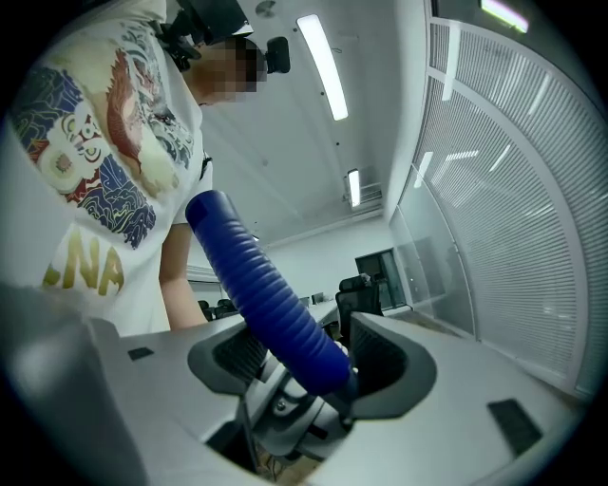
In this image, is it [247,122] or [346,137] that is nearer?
[247,122]

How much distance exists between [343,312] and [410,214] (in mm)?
2182

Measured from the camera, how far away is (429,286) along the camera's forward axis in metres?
2.089

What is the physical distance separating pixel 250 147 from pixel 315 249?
140.00 inches

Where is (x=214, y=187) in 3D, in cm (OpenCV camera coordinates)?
(-221.6, -126.6, 297.5)

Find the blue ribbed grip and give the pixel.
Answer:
[271,299]

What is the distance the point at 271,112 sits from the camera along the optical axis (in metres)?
1.916

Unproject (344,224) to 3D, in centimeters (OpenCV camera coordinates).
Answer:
(125.5, -50.6, 456.2)

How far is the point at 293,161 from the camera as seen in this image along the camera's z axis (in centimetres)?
296.7

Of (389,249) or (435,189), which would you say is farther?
(389,249)

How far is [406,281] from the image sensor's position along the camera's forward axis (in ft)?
11.479

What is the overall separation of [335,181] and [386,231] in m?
2.258

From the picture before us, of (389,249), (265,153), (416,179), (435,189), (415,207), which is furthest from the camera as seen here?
(389,249)

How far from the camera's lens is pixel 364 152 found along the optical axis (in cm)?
303.5

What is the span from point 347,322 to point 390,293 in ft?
10.529

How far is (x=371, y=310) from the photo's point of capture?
5.039ft

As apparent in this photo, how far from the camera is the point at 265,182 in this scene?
324.6cm

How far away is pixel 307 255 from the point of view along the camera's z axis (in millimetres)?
4901
